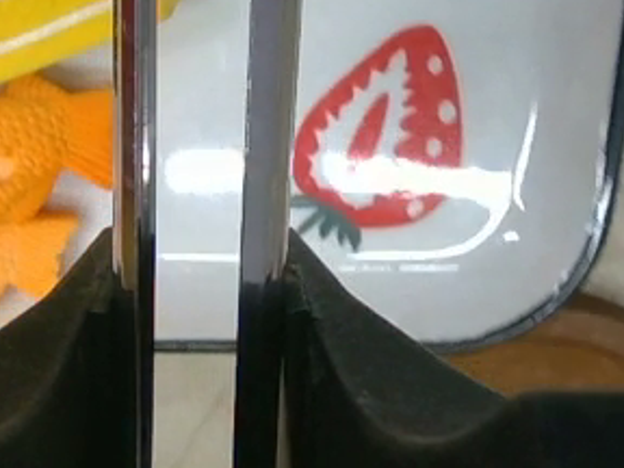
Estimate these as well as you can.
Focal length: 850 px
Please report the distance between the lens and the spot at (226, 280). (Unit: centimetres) 25.5 centimetres
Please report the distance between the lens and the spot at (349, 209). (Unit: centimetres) 24.7 centimetres
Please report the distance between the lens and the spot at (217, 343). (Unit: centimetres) 25.2 centimetres
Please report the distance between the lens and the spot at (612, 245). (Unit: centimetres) 26.2 centimetres
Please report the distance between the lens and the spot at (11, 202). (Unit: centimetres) 21.7 centimetres
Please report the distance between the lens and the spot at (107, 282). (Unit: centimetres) 11.2 centimetres
